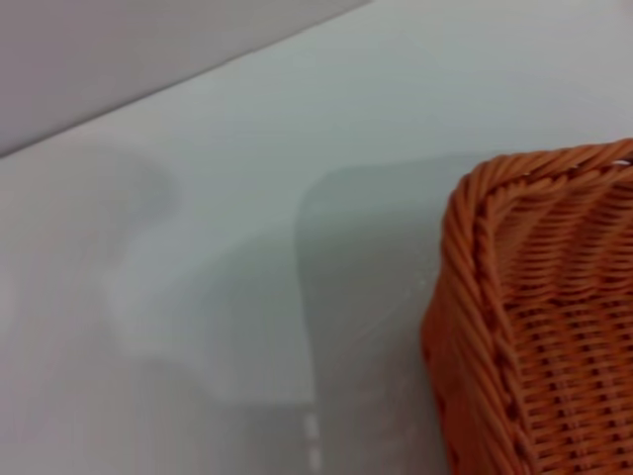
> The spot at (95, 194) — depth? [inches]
Depth: 9.9 in.
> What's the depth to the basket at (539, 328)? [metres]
It's 0.269 m away.
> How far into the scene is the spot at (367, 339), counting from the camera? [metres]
Depth: 0.262 m.
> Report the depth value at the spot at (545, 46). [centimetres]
About 34.3 cm.
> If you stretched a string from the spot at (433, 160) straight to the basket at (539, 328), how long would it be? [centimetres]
That's roughly 9.3 cm.
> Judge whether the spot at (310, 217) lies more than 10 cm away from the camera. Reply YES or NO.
YES
